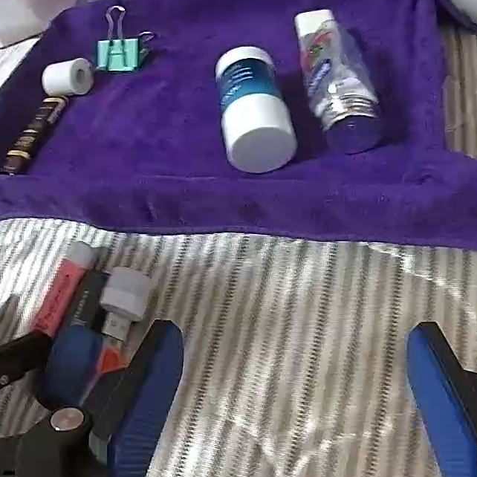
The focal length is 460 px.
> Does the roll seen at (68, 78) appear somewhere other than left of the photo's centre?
no
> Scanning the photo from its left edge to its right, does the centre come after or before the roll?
after
